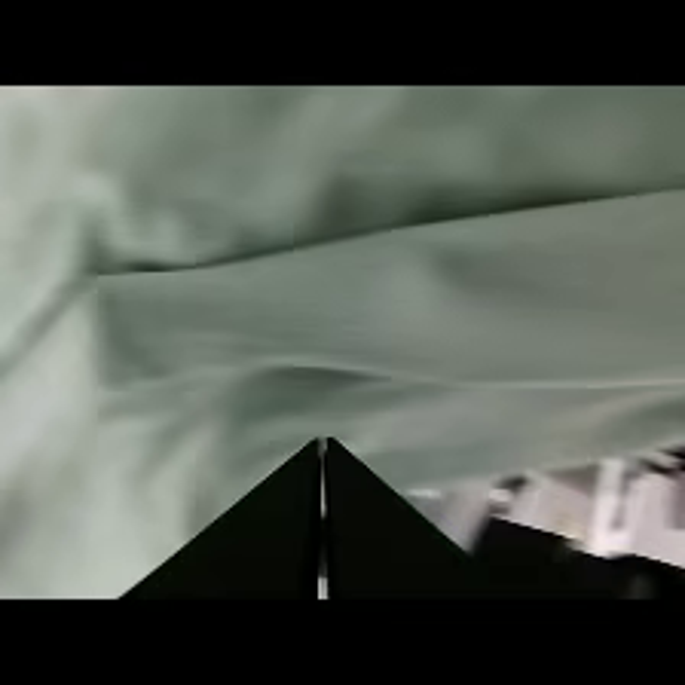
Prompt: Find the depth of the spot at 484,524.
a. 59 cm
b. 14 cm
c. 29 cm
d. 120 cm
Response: a

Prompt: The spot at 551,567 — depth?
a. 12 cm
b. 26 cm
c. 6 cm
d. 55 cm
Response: d

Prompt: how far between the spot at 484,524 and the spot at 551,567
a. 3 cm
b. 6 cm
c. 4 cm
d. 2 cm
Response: b

